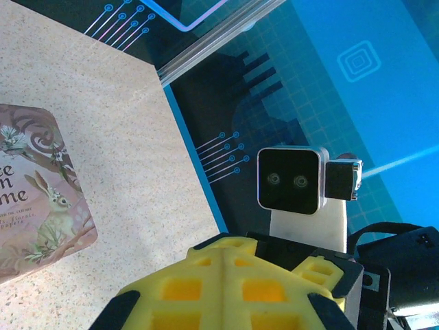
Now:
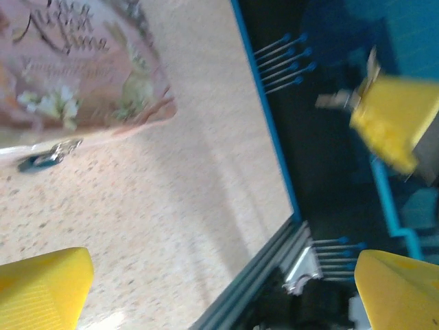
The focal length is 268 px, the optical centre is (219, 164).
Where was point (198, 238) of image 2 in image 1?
out of view
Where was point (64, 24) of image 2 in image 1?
out of view
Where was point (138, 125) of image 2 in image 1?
[55, 261]
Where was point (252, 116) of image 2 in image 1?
[196, 208]
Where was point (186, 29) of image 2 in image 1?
[125, 142]
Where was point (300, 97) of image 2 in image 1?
[241, 185]
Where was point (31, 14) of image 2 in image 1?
out of view
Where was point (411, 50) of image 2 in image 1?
[322, 143]
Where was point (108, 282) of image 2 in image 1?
out of view
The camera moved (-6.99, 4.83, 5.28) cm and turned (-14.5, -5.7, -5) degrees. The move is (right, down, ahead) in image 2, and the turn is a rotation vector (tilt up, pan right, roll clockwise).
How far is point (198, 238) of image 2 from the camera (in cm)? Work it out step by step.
Same point in image 1: out of view, so can't triangulate
Estimated depth ≈ 39.0 cm
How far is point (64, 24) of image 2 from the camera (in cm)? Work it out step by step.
Same point in image 1: out of view, so can't triangulate
Estimated depth ≈ 20.2 cm
